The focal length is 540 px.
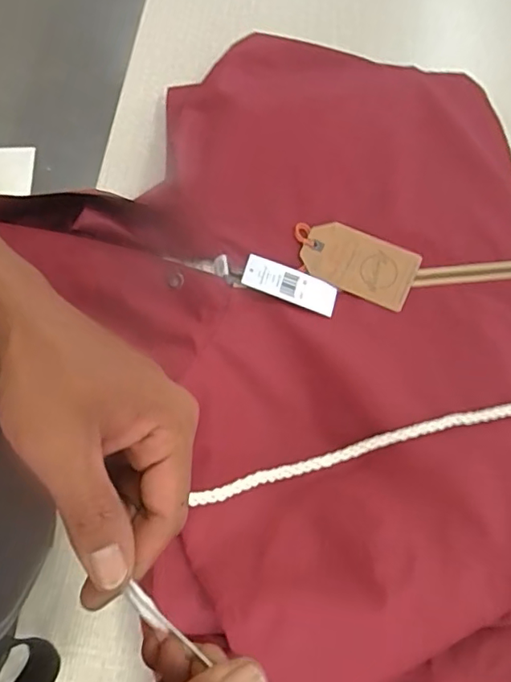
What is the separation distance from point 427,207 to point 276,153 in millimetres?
147

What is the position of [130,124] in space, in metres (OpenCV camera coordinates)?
(-0.140, -0.243, 0.608)

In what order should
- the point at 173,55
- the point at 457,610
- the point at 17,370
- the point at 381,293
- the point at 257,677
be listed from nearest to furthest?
the point at 257,677 < the point at 17,370 < the point at 457,610 < the point at 381,293 < the point at 173,55

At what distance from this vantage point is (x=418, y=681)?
37.1cm

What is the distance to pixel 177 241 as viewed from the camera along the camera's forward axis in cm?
48.7

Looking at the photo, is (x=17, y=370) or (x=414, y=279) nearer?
(x=17, y=370)

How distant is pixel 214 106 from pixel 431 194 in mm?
220

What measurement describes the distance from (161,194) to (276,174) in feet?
0.359

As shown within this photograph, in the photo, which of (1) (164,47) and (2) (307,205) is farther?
(1) (164,47)

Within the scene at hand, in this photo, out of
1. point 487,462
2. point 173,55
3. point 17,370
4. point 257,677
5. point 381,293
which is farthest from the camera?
point 173,55

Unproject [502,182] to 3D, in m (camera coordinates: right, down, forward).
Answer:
(0.233, -0.149, 0.511)

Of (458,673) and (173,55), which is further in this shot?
(173,55)

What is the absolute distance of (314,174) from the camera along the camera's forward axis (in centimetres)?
49.9

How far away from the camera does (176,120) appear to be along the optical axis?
0.530 metres

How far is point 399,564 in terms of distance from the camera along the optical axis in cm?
36.5

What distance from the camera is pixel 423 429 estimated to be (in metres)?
0.407

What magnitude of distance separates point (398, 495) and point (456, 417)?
75 millimetres

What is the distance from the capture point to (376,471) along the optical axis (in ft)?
1.329

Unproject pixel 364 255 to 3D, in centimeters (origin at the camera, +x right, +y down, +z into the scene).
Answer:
(9.6, -7.6, 47.9)

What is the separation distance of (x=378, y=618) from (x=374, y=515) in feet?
0.224

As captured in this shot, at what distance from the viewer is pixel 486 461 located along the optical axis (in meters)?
0.406

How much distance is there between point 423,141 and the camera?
516 millimetres

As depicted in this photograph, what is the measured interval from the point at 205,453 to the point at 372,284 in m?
0.210
